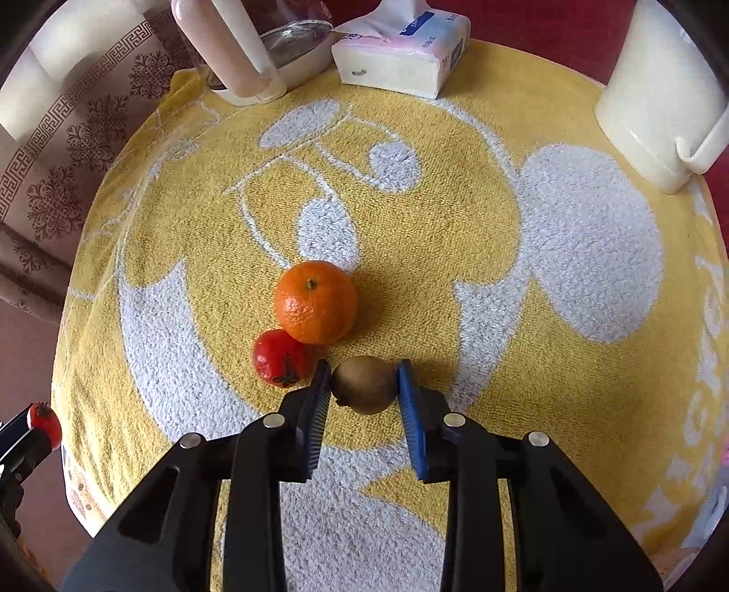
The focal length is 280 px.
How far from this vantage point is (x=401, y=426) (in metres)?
0.127

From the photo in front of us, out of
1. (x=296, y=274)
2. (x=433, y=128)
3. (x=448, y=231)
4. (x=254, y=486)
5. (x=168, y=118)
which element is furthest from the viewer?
(x=168, y=118)

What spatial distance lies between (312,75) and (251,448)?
0.992 ft

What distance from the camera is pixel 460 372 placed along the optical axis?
129 millimetres

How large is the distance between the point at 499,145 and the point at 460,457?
0.191 meters

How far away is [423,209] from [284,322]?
0.321 feet

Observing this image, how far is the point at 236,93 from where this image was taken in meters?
0.165

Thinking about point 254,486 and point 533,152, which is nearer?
point 254,486

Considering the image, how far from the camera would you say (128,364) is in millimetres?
166

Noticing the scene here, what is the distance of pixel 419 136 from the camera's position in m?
0.167

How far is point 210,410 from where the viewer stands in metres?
0.146

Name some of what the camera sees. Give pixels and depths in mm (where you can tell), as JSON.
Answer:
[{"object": "fuzzy brown kiwi", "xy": [365, 385], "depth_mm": 113}, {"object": "dimpled orange mandarin", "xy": [315, 301], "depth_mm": 120}, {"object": "small red tomato", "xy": [278, 358], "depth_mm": 126}, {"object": "tissue pack", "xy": [401, 57]}]

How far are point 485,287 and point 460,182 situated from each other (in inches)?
2.61

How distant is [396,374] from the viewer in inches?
4.82

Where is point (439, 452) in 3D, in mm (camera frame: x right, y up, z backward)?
(23, -45, -71)

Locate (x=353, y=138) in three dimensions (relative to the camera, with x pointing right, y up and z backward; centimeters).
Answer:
(-0.6, 11.4, -17.6)

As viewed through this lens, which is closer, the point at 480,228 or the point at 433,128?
the point at 480,228

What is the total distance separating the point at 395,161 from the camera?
0.162 m
